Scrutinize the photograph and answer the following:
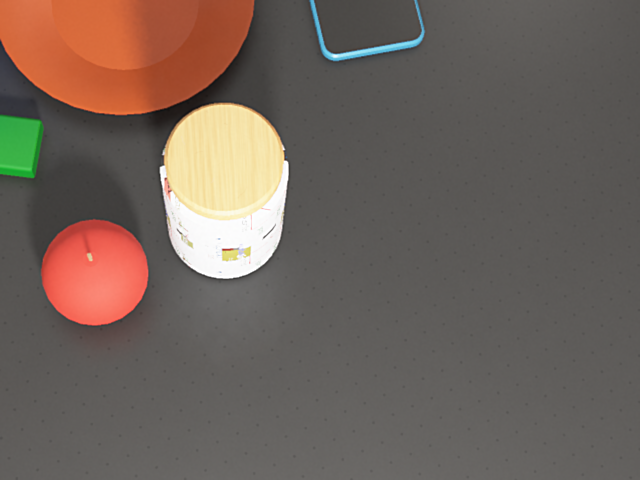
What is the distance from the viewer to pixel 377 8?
1057mm

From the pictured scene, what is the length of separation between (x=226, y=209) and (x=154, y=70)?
0.664 feet

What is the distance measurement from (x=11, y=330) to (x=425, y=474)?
0.953 feet

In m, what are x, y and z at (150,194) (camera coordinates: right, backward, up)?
(-0.116, -1.017, 0.031)

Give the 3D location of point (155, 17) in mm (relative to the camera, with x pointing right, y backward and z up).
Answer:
(-117, -1050, 158)

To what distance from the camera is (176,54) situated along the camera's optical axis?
1042 millimetres

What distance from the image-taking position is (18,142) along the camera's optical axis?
1.00 meters

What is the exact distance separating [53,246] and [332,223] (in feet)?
0.63

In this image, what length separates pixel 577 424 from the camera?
98.9 centimetres

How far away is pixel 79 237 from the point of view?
94.4 cm

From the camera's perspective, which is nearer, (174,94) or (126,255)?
(126,255)

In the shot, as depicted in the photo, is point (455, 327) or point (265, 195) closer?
point (265, 195)

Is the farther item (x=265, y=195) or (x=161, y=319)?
(x=161, y=319)

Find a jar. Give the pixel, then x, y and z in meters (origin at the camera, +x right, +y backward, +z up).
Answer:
[224,189], at (-0.056, -0.875, 0.030)

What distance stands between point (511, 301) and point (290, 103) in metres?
0.21

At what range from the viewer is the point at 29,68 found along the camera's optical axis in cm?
101.8

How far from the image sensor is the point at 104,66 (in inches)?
40.84

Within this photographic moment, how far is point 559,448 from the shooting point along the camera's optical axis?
3.227ft
